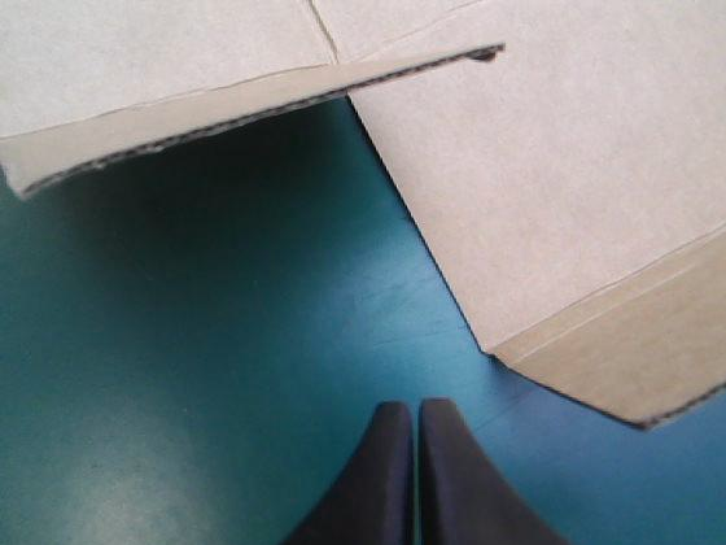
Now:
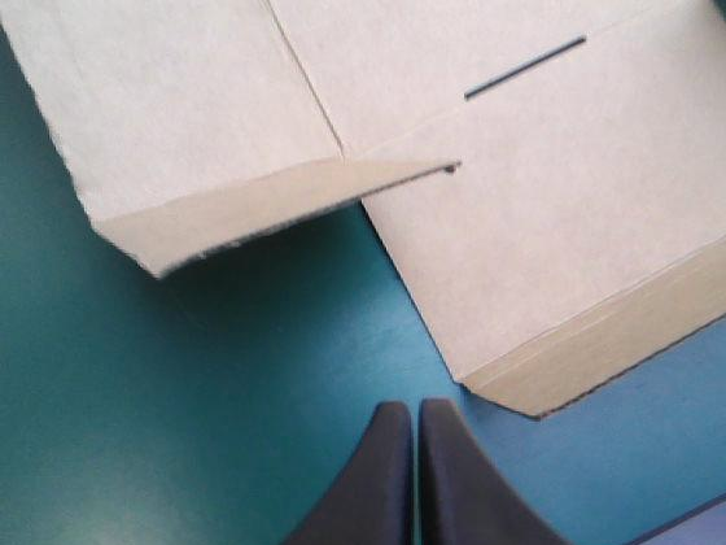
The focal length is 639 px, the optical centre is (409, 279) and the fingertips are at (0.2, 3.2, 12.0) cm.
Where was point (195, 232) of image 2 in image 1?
[106, 139]
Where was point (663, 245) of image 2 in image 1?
out of view
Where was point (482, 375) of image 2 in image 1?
[520, 345]
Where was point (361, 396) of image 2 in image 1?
[362, 367]
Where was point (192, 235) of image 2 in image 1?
[100, 142]
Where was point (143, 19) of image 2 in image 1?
out of view
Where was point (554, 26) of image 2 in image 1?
out of view
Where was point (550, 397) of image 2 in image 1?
[648, 389]
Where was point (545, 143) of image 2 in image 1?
[601, 46]
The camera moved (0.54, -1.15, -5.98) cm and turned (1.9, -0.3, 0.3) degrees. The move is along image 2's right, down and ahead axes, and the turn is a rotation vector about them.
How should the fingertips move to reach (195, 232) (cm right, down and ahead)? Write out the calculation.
In image 1: (106, 139)
Lens distortion: small
Corrected for the turn = (106, 139) rotated by (-1.9, 0.3, -0.3) degrees = (111, 163)
Disparity in x = 111 − 195 = -84 px
Pixels from centre = 111 − 409 = -298 px
Depth = (focal length × move right − pixels from centre × move ahead) / disparity = (639 × 0.54 − (-298) × (-5.98)) / (-84) = (345.06 − 1782.04) / (-84) = -1436.98 / (-84) = 17.1 cm
Right of the camera = (x − centre x) × depth / focal length = (195 − 409) × 17.1 / 639 = -5.7 cm
Down from the camera = (y − centre y) × depth / focal length = (232 − 279) × 17.1 / 639 = -1.3 cm
From the fingertips = (right, down, depth) − fingertips = (-5.7, -1.3, 17.1) − (0.2, 3.2, 12.0) = (-5.9, -4.5, 5.1) cm
Between the fingers? no
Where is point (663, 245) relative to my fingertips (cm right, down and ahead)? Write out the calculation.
In image 1: out of view, so can't triangulate
Estimated depth ≈ 26.4 cm
Right of the camera = (x − centre x) × depth / focal length = (663 − 409) × 26.4 / 639 = 10.5 cm
Down from the camera = (y − centre y) × depth / focal length = (245 − 279) × 26.4 / 639 = -1.4 cm
From the fingertips = (right, down, depth) − fingertips = (10.5, -1.4, 26.4) − (0.2, 3.2, 12.0) = (10.3, -4.6, 14.4) cm
Between the fingers? no
